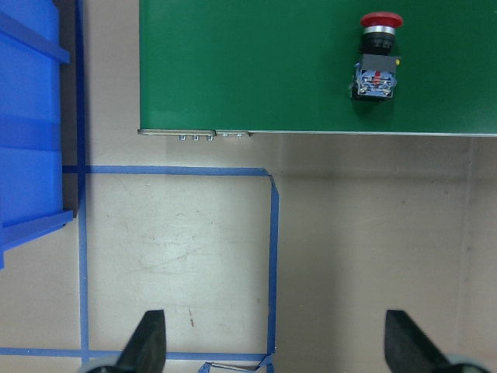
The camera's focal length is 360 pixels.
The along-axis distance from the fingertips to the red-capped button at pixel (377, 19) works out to 21 centimeters.
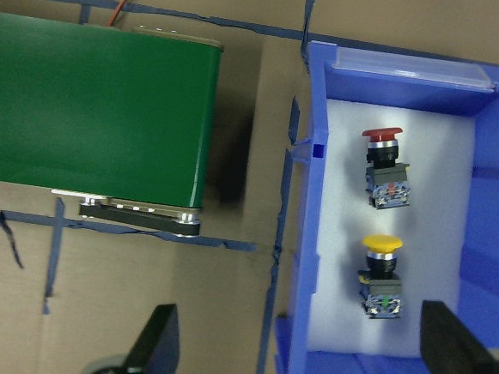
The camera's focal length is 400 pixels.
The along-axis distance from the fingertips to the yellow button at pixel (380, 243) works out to 23 centimeters.
